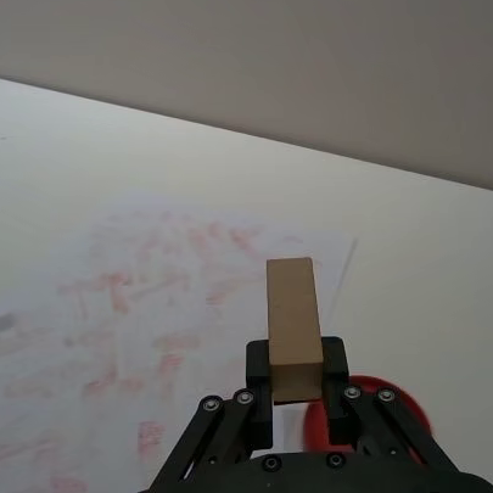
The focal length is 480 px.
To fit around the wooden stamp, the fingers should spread 18 millimeters.
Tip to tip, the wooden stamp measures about 51 millimeters.
